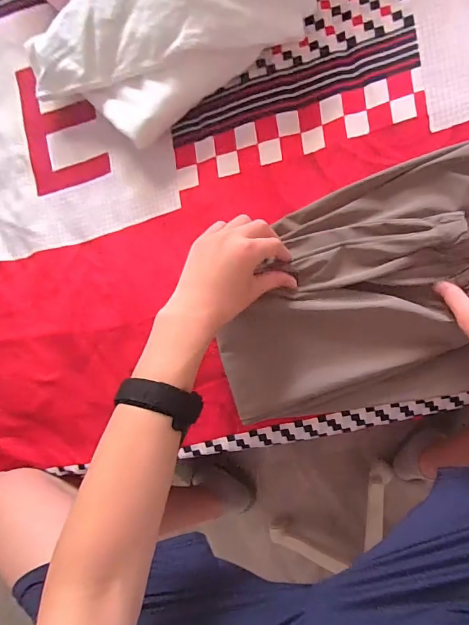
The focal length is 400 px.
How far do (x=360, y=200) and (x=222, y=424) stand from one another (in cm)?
32.3

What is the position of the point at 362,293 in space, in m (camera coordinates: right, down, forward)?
(0.148, -0.019, 0.450)

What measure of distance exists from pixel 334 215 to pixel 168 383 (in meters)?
0.269

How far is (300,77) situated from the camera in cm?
51.1

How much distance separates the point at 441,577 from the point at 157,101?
59.2cm

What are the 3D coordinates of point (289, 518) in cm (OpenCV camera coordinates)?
(13.3, 49.4, 88.8)

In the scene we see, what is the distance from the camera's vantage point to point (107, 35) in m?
0.511

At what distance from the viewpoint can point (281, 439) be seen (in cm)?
51.2

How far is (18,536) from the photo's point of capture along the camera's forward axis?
569 mm

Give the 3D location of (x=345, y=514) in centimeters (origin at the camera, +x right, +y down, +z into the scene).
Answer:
(25.8, 47.1, 84.6)

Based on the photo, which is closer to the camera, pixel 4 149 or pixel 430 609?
pixel 430 609

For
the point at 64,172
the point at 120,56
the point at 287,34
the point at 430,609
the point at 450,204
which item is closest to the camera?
the point at 430,609

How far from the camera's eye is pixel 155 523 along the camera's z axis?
0.327m

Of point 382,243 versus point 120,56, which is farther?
point 120,56

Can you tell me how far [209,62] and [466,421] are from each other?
2.317 feet

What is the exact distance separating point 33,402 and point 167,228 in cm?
30.1

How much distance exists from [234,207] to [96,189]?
184mm

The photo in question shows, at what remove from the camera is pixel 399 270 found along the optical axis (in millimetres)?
422

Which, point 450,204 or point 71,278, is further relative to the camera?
point 71,278

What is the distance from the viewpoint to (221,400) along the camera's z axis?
0.530 meters

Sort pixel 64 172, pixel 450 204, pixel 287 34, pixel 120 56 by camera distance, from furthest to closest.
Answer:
pixel 64 172 → pixel 120 56 → pixel 287 34 → pixel 450 204

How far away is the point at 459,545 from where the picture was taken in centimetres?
34.4

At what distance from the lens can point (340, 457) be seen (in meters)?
0.863
